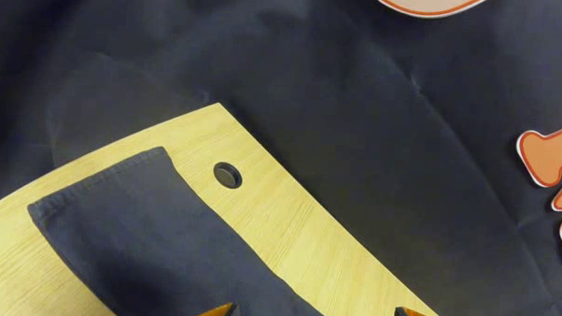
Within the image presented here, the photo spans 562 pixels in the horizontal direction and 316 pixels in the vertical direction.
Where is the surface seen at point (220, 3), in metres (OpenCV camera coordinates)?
(-0.135, -0.370, 0.544)

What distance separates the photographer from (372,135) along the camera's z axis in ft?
1.75

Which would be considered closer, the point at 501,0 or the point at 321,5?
the point at 501,0

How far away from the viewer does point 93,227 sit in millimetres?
297

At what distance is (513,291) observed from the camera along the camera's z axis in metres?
0.47

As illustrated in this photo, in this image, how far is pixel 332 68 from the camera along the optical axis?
1.719ft

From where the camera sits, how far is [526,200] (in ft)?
1.36

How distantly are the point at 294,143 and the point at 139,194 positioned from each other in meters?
0.35

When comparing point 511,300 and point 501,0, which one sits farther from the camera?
point 511,300

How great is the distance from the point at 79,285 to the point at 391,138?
0.54 m

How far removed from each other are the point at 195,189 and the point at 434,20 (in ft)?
1.57

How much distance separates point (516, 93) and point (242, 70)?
20.54 inches

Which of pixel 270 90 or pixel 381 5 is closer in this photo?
pixel 381 5

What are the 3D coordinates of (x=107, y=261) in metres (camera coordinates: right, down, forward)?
(-0.205, 0.126, 0.284)

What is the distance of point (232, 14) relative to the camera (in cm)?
55.5

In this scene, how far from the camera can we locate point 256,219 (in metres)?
0.50

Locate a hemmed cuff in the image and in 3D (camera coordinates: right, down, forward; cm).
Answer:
(95, 178), at (-23.9, 2.2, 33.0)

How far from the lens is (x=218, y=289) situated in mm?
352
